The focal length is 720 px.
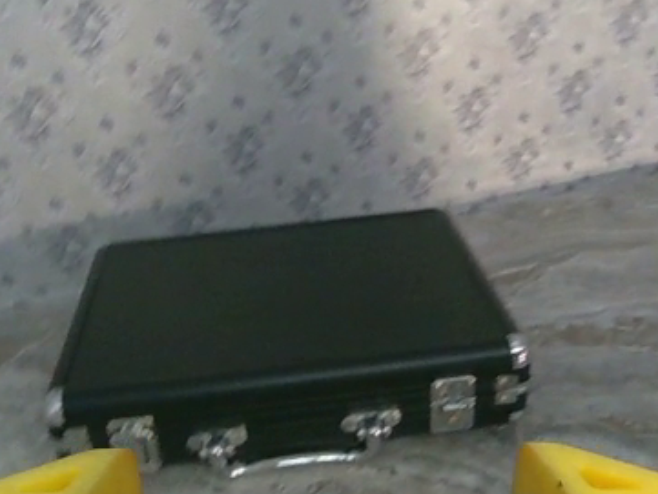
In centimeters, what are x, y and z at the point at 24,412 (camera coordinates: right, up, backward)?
(-22.0, -12.0, -51.6)

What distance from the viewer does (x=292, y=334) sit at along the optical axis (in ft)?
1.52

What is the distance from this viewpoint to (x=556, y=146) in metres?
0.76

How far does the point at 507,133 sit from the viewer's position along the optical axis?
2.411ft

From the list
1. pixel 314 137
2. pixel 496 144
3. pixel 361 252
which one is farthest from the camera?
pixel 496 144

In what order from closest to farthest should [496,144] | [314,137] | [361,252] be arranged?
[361,252], [314,137], [496,144]

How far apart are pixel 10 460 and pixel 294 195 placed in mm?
341

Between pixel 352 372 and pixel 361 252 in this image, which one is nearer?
pixel 352 372

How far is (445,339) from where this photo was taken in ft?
1.48

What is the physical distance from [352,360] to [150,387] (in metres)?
0.12

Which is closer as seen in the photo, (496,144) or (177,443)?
(177,443)

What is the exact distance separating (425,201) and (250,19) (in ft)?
0.86

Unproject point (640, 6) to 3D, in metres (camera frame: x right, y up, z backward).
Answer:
(0.314, 0.243, -0.713)

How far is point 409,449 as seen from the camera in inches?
18.33

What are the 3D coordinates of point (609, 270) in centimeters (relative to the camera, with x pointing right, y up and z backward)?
(24.3, -2.0, -62.5)

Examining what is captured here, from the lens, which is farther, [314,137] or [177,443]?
[314,137]

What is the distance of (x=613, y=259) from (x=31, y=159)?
51.6 centimetres

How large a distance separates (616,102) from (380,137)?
10.56 inches

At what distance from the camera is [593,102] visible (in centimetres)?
74.9

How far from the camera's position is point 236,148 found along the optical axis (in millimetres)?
655

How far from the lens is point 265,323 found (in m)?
0.48

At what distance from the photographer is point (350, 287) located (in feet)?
1.67

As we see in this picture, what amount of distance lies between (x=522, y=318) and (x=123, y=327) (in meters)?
0.31
